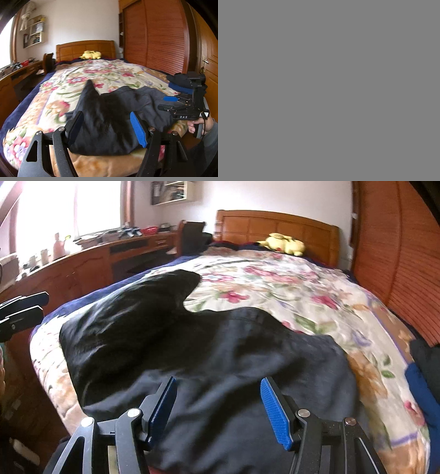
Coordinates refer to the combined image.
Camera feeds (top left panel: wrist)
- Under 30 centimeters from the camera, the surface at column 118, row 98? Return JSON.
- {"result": false}
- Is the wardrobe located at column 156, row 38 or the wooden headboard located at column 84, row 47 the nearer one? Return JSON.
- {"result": "wardrobe"}
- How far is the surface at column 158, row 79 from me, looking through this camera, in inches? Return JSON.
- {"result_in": 27.6}
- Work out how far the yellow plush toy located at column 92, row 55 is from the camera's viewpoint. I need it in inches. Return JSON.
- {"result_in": 62.3}
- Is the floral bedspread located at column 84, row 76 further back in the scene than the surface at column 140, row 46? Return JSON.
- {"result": false}
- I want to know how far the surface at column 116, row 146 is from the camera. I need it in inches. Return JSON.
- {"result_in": 7.1}
